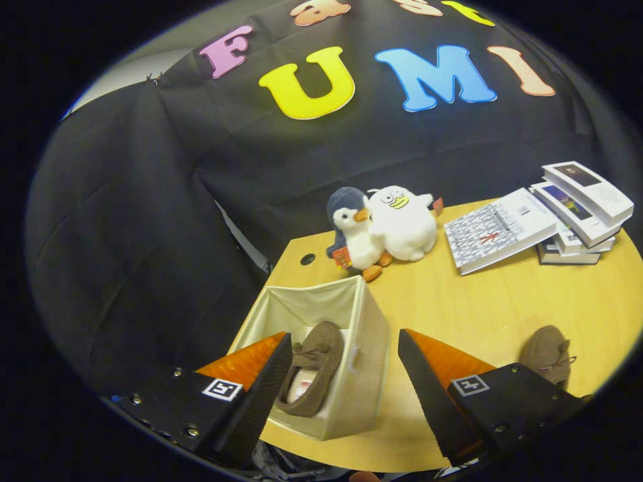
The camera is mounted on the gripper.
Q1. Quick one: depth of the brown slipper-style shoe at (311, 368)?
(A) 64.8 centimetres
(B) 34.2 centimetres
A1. (B)

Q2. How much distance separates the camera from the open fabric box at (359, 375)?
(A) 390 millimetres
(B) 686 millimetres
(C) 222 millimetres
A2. (C)

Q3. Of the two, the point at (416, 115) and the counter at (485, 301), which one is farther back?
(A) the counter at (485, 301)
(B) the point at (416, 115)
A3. (B)

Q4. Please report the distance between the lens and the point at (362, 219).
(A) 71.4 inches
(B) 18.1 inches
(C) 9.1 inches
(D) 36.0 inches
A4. (B)

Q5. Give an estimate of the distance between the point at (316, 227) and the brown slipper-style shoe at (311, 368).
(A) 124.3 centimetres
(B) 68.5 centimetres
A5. (B)

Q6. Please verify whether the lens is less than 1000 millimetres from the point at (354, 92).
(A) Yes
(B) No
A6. (A)

